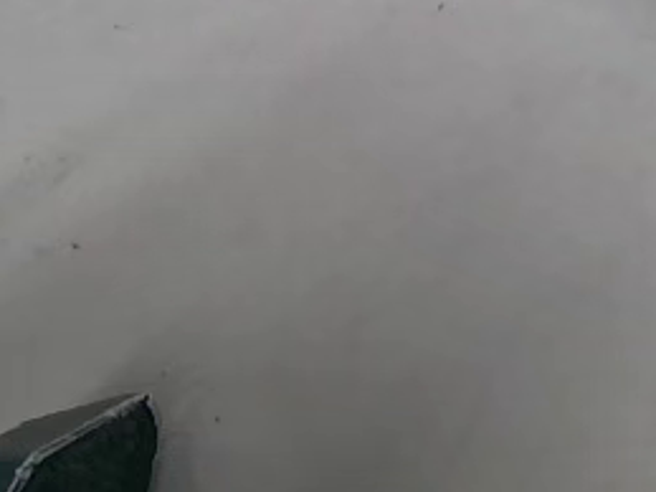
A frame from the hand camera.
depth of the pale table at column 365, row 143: 13.9 centimeters.
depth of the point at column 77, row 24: 16.7 centimeters.
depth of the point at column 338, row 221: 12.8 centimeters.
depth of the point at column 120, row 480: 8.8 centimeters.
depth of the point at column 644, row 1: 16.0 centimeters.
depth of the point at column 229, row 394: 11.0 centimeters.
